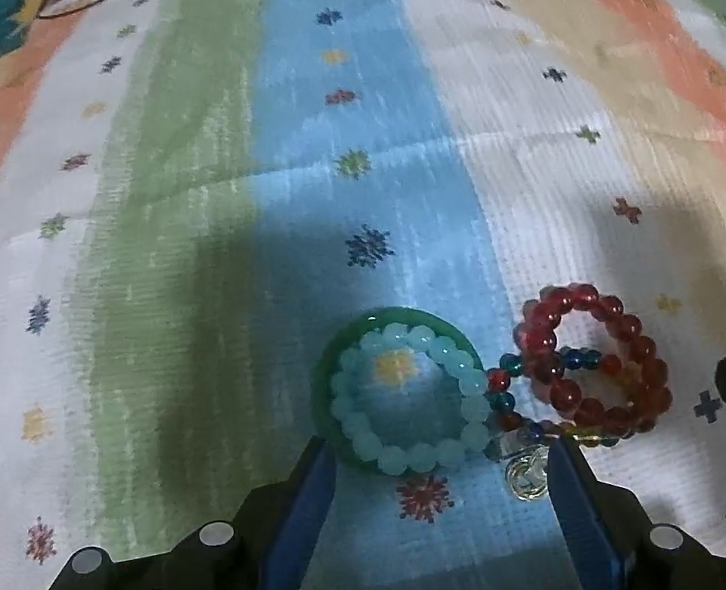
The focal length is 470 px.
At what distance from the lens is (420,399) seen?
190 mm

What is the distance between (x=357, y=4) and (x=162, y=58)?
0.536 ft

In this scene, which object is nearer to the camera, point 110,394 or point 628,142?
point 110,394

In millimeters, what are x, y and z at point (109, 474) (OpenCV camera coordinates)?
(-116, 75, 174)

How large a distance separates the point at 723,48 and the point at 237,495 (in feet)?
1.863

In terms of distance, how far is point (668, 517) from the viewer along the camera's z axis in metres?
0.153

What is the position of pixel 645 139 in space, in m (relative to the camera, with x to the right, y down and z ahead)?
(0.176, -0.105, 0.248)

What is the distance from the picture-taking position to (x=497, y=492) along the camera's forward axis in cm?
16.8

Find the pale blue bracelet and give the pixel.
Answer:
(407, 402)

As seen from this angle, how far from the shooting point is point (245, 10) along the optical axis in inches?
13.44

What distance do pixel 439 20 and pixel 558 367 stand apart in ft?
0.924

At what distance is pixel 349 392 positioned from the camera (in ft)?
0.630

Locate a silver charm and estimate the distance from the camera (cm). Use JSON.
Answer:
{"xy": [528, 477], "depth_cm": 17.0}

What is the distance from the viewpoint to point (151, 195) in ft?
0.812

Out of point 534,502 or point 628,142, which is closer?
point 534,502

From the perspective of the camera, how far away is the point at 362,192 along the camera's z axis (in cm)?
23.8

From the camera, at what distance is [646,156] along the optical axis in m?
0.241

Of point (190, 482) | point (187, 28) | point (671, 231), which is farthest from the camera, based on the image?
point (187, 28)

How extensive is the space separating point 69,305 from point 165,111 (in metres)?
0.146
